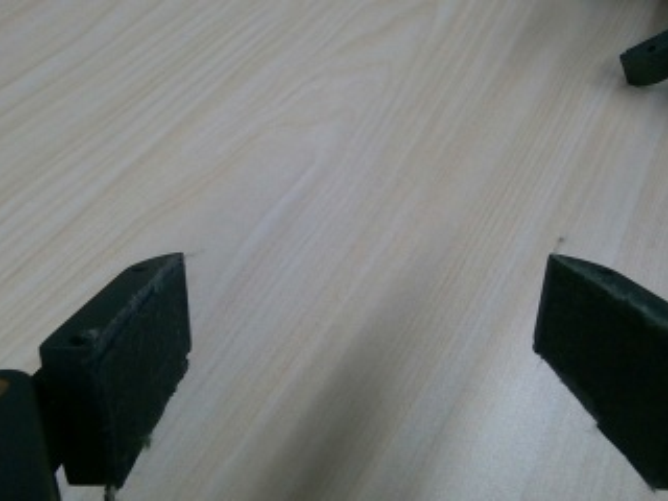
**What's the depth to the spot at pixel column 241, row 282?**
Roughly 16.3 cm from the viewpoint.

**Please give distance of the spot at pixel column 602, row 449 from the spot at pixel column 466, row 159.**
Roughly 11.8 cm in a straight line.

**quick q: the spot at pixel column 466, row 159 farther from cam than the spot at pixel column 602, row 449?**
yep

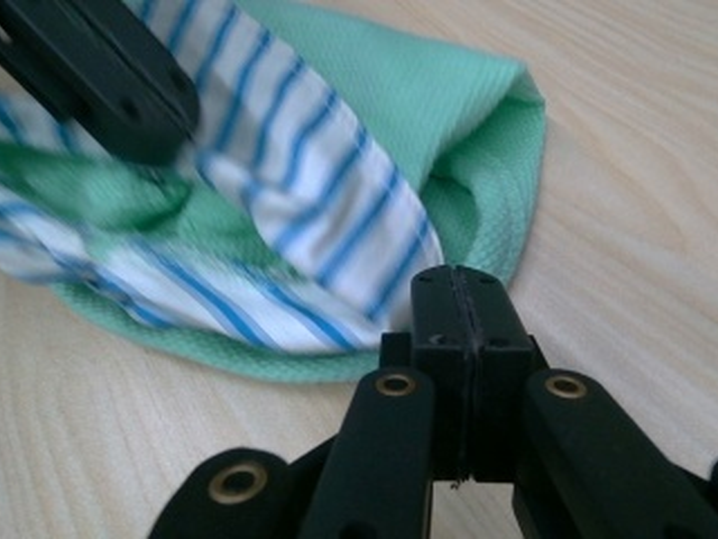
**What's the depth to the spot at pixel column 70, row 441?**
Roughly 14.5 cm from the viewpoint.

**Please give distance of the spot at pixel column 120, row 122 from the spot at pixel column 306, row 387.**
Roughly 8.2 cm in a straight line.

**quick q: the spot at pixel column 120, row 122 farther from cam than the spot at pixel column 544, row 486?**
yep

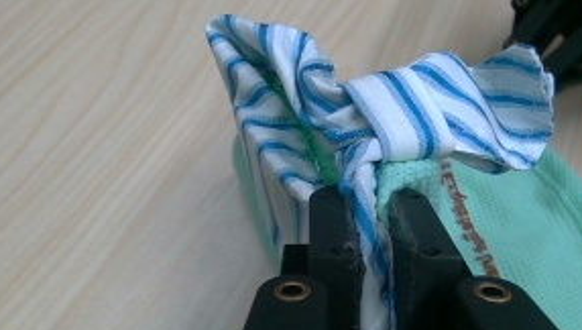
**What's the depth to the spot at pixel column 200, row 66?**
Roughly 26.6 cm from the viewpoint.

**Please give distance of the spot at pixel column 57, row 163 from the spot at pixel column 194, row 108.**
Roughly 7.4 cm in a straight line.

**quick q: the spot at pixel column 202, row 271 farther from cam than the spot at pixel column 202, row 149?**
nope

